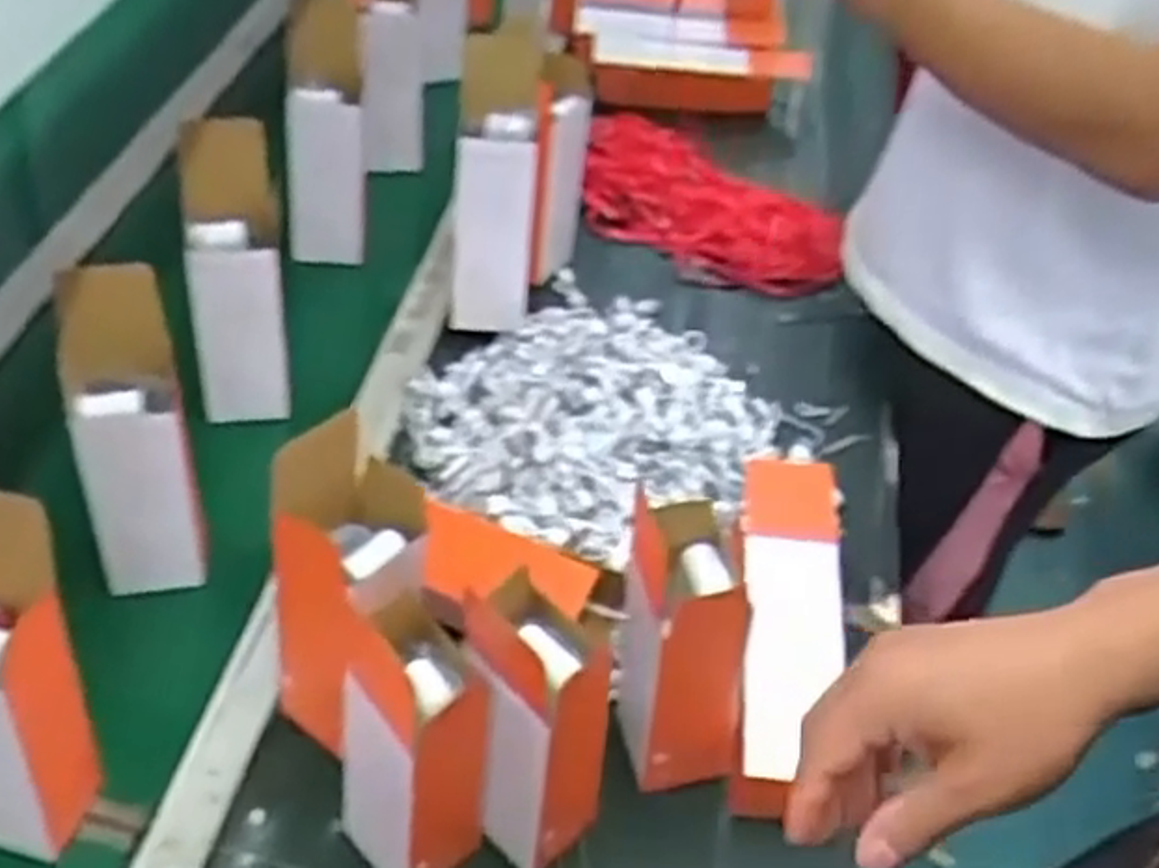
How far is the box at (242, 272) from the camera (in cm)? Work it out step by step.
Endpoints: (225, 117), (242, 423)
Real size ≈ 24.2 cm
Size in the image = √((242 - 225)² + (423 - 117)²) = 306 px
Focal length ≈ 1220 px
Distance from the camera = focal length × real size / size in the image = 1220 × 24.2 / 306 = 96.5 cm
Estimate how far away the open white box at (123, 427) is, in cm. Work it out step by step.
Endpoints: (95, 263), (159, 591)
Real size ≈ 22.6 cm
Size in the image = √((159 - 95)² + (591 - 263)²) = 334 px
Distance from the camera = focal length × real size / size in the image = 1220 × 22.6 / 334 = 82.6 cm
